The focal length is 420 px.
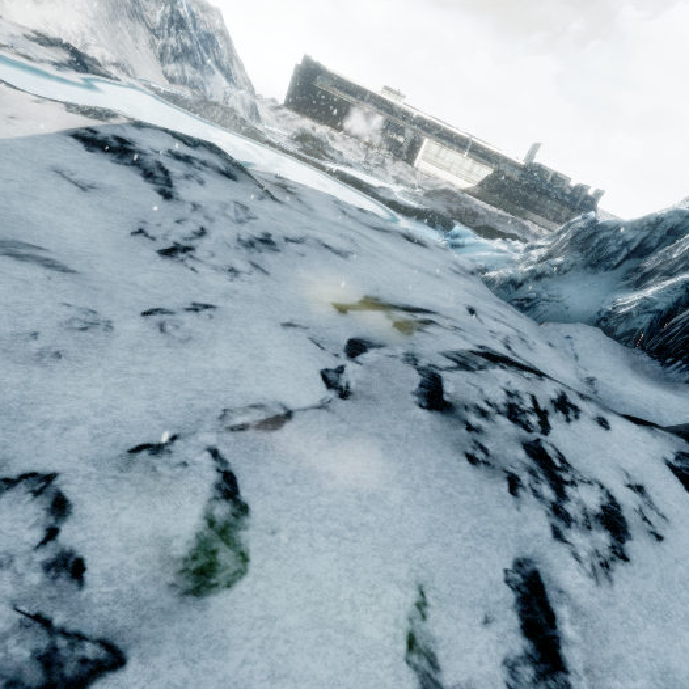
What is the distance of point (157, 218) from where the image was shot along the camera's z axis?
23.7ft

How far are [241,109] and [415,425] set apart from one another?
99.6 feet

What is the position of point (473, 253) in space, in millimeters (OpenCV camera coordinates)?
(5048, -3527, 16739)

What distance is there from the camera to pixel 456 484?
4.07m

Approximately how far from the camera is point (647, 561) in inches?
162

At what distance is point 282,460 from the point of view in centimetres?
348

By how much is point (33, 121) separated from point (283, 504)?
31.2 feet

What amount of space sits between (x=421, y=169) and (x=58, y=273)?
42.9 m

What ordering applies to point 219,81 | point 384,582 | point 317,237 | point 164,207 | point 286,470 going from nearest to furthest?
point 384,582, point 286,470, point 164,207, point 317,237, point 219,81

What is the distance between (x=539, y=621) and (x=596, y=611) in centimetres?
64

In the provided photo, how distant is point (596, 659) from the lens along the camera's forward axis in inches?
114

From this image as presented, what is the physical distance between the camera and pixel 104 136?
9.02m

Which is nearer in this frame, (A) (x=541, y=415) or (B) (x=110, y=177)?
(A) (x=541, y=415)

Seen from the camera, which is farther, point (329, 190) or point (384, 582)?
point (329, 190)

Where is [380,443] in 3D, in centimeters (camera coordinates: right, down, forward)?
(36, 101, 420)

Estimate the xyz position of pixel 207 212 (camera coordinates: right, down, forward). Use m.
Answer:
(-2.60, -2.48, 8.07)

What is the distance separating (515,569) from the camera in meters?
3.40

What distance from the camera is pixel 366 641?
252 cm

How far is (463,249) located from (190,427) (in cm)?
1545

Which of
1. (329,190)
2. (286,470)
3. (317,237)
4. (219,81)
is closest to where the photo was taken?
(286,470)

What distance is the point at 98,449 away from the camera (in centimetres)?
282

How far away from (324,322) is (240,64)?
130ft

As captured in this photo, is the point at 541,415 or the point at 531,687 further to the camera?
the point at 541,415
